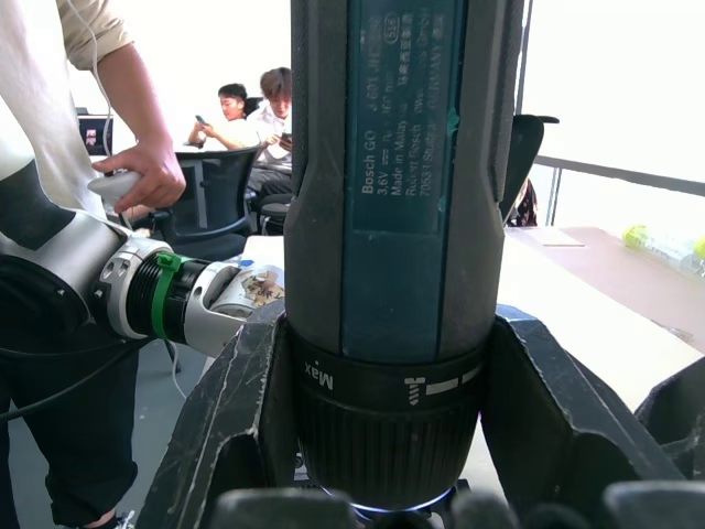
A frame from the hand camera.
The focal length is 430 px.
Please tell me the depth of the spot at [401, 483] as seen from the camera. 79 mm
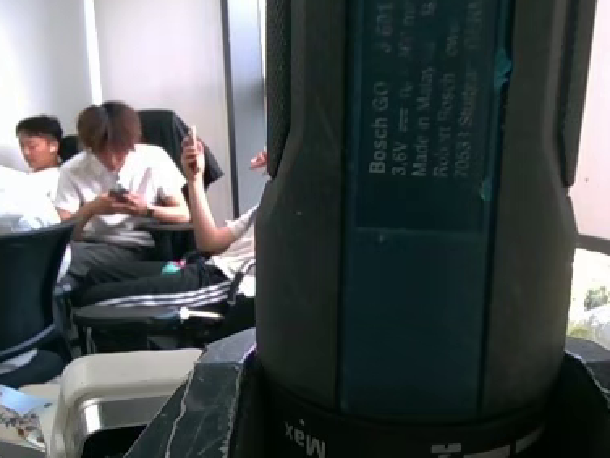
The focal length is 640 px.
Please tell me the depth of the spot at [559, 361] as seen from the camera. 73 mm
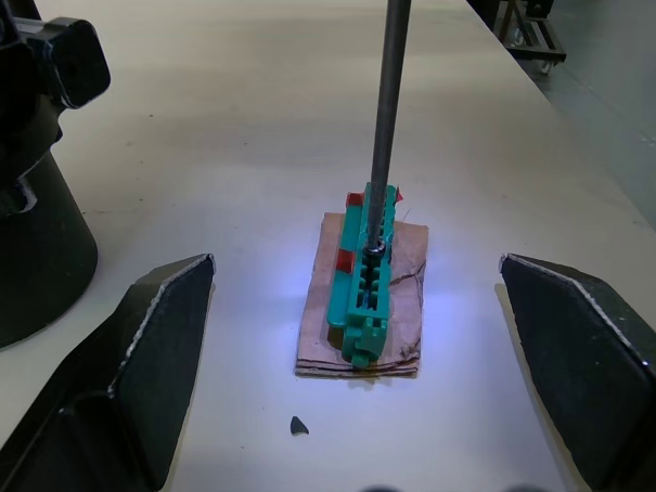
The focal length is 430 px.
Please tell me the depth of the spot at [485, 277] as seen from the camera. 114 mm
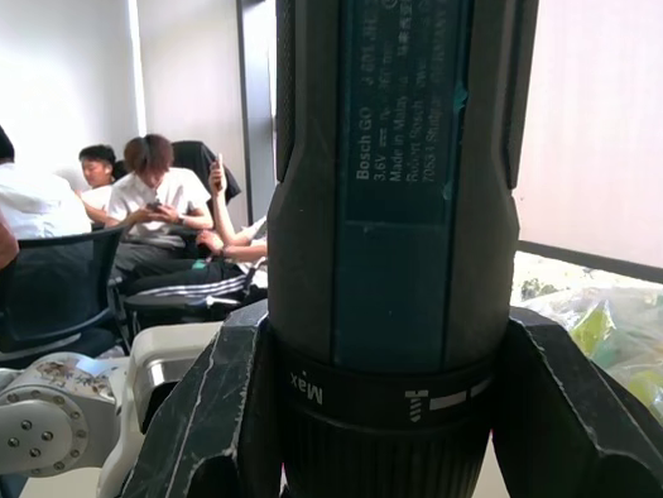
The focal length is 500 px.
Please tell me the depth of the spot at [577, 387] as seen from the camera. 63 mm
